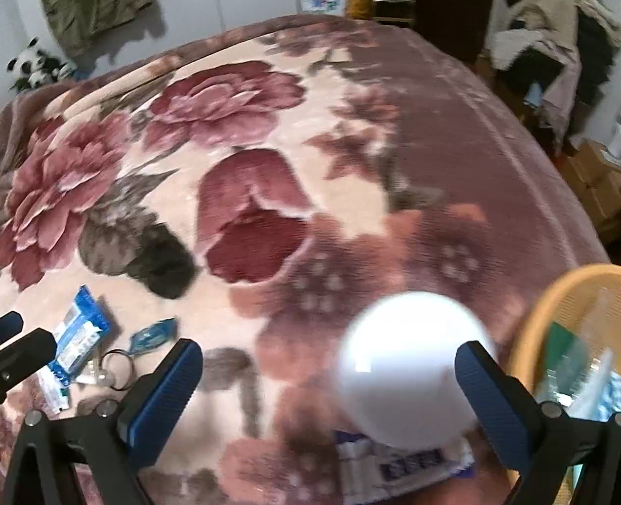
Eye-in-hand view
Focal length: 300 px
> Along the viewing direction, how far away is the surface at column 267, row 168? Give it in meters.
Roughly 0.46m.
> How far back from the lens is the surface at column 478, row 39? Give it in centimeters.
Roughly 164cm.
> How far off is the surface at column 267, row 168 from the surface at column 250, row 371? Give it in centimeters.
Roughly 30cm.
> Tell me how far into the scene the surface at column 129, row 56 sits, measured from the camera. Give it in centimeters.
Roughly 119cm.
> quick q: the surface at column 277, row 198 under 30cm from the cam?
No.
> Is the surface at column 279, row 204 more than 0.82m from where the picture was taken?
No.
